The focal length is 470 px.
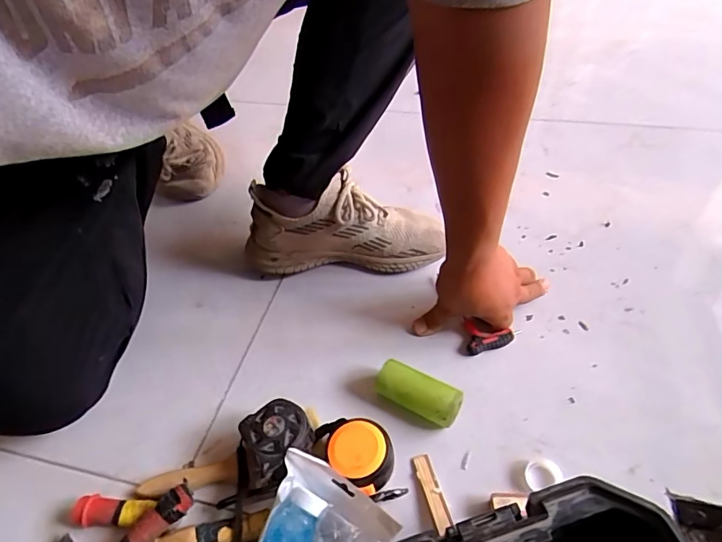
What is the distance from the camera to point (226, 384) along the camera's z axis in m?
0.552

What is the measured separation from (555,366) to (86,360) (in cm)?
50.3

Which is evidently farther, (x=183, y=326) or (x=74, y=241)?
(x=183, y=326)

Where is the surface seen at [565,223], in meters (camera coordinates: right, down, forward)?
(0.307, -0.072, 0.702)

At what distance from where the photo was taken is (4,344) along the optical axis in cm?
43.3

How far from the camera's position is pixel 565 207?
28.60 inches

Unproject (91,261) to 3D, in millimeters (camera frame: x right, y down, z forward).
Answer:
(-265, -10, 461)

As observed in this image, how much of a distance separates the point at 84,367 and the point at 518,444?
17.40 inches

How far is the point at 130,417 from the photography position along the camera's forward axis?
519 mm

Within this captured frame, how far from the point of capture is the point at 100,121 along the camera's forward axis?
11.72 inches

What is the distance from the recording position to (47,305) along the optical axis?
0.442m

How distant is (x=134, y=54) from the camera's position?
0.851 ft

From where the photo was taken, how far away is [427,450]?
481mm

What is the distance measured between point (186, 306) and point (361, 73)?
378 millimetres

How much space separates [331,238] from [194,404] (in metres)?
0.264

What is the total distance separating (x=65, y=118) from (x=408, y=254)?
44.3 cm

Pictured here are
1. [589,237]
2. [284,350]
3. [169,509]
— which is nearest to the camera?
[169,509]

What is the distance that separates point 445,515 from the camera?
0.430 metres

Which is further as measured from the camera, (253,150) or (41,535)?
(253,150)

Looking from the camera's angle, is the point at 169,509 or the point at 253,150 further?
the point at 253,150

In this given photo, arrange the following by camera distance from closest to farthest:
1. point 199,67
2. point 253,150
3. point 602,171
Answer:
point 199,67
point 602,171
point 253,150

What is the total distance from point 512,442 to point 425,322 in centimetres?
16.6

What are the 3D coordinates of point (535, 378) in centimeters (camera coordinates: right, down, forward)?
(19.8, 12.2, 53.5)
